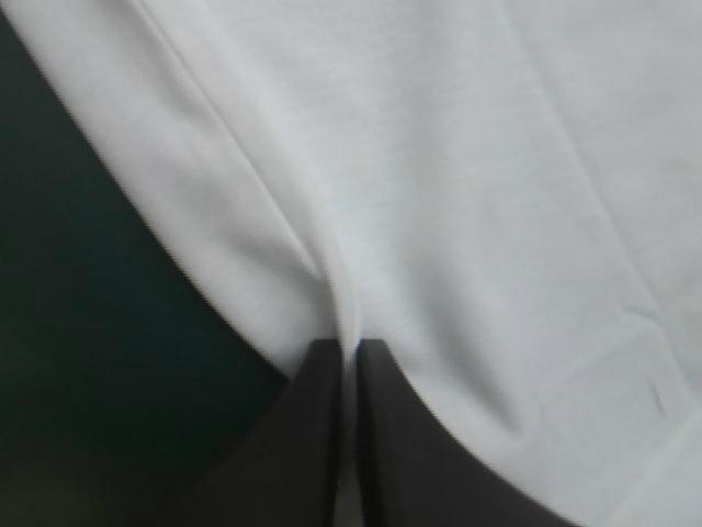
Depth to the spot at x=174, y=438, please. Use a full sentence.
Answer:
The distance from the camera to the spot at x=174, y=438 is 11.0 cm.
Depth to the spot at x=283, y=287, please. Use a full sentence.
Answer:
The distance from the camera to the spot at x=283, y=287 is 11.4 cm.
Depth to the spot at x=486, y=441, please. Use a full sentence.
Answer:
The distance from the camera to the spot at x=486, y=441 is 12.9 cm.
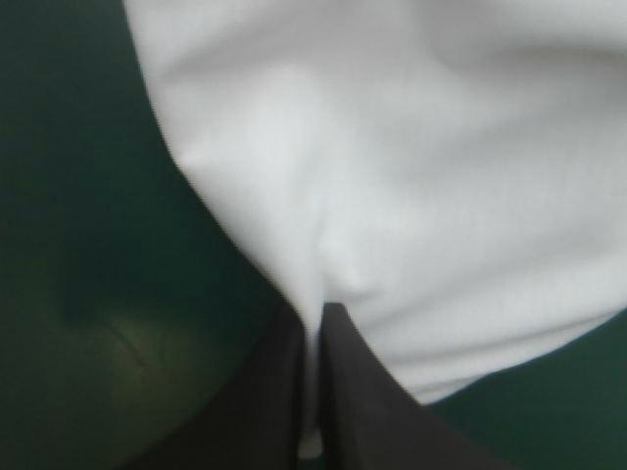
Depth to the spot at x=113, y=232, please. Use a full sentence.
Answer:
The distance from the camera to the spot at x=113, y=232 is 11.6 cm.
Depth to the spot at x=535, y=117, please. Use a full sentence.
Answer:
The distance from the camera to the spot at x=535, y=117 is 12.3 cm.
Depth to the spot at x=223, y=351, please. Use a full sentence.
Answer:
The distance from the camera to the spot at x=223, y=351 is 12.3 cm.
